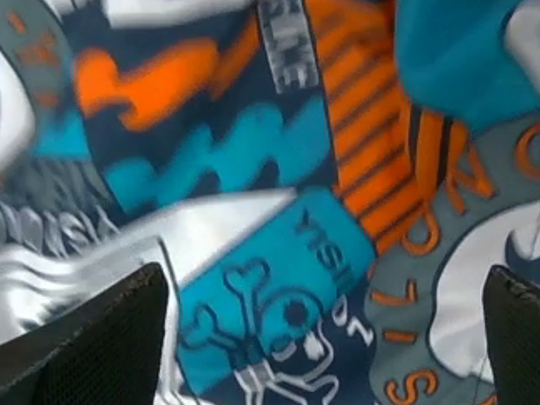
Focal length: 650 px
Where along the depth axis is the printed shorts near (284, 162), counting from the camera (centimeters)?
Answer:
I'd estimate 28.2 centimeters.
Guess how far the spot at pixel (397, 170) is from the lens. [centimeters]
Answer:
26.8 centimeters from the camera.
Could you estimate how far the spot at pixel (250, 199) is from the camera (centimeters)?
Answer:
The spot at pixel (250, 199) sits about 28.9 centimeters away.
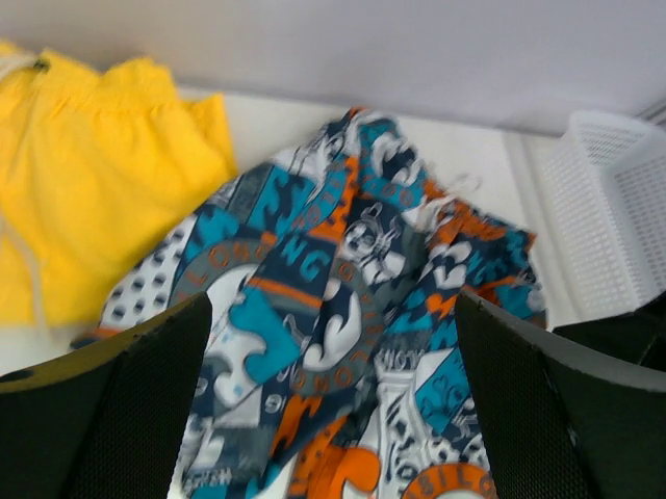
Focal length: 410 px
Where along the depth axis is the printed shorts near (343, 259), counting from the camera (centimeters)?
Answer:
I'd estimate 48.9 centimeters.
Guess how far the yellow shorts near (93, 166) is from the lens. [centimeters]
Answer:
38.3 centimeters from the camera.
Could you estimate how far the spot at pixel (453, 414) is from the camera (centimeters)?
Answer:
The spot at pixel (453, 414) sits about 47.7 centimeters away.
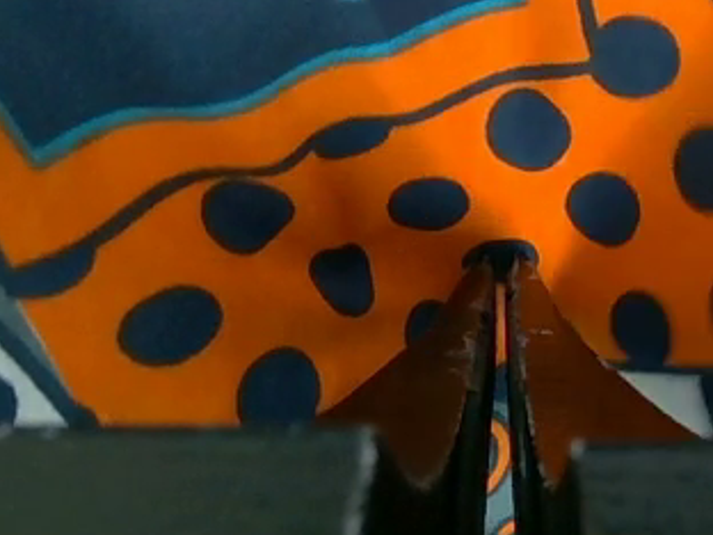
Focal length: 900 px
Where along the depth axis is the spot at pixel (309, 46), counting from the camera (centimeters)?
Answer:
I'd estimate 12.6 centimeters.
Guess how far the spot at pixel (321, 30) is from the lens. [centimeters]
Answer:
12.5 centimeters from the camera.
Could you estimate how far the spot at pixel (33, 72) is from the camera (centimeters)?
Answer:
The spot at pixel (33, 72) sits about 11.7 centimeters away.
